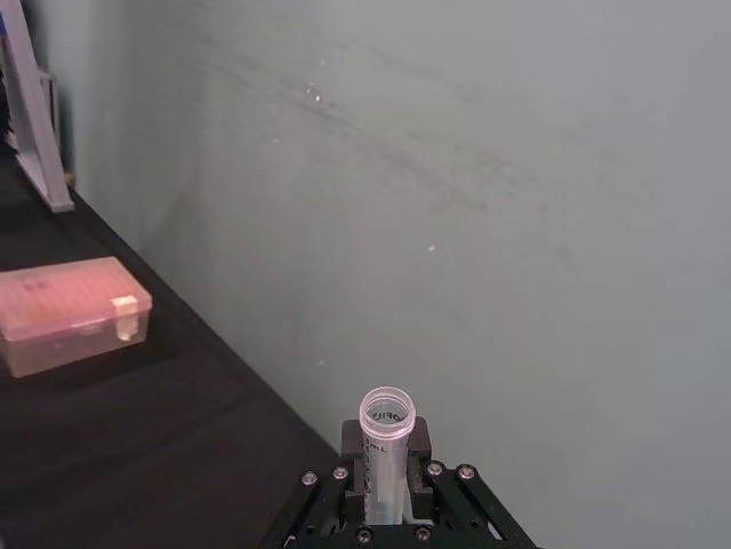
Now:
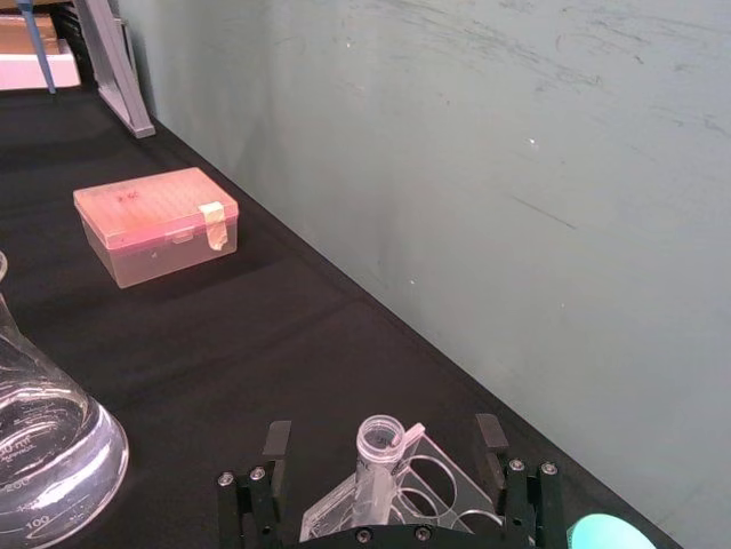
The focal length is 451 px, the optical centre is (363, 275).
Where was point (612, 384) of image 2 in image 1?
[496, 471]
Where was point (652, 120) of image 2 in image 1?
[524, 245]
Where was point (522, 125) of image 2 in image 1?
[423, 234]
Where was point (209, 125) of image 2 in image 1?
[131, 189]
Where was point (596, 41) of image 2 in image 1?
[482, 176]
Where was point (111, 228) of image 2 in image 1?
[15, 319]
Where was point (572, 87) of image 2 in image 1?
[464, 209]
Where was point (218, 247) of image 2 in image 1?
[127, 337]
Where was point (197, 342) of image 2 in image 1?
[92, 438]
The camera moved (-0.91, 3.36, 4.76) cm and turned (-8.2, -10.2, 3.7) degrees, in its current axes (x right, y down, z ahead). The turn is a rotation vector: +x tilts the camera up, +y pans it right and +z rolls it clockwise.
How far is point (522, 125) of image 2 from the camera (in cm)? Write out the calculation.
Match in image 1: (423, 234)
Lens distortion: small
With the camera's turn undone = (423, 234) rotated by (8.2, 10.2, -3.7) degrees = (505, 158)
Shift in y = 158 - 125 = 33 px
Pixels from centre = 158 - 275 = -117 px
Depth = (focal length * move down - pixels from centre * move ahead) / shift = (451 * 3.36 - (-117) * 4.76) / 33 = (1515.36 - (-556.92)) / 33 = 2072.28 / 33 = 62.8 cm
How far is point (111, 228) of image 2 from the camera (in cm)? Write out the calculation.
Match in image 1: (15, 319)
Lens distortion: small
With the camera's turn undone = (15, 319) rotated by (8.2, 10.2, -3.7) degrees = (131, 270)
Shift in y = 270 - 228 = 42 px
Pixels from centre = 270 - 275 = -5 px
Depth = (focal length * move down - pixels from centre * move ahead) / shift = (451 * 3.36 - (-5) * 4.76) / 42 = (1515.36 - (-23.8)) / 42 = 1539.16 / 42 = 36.6 cm
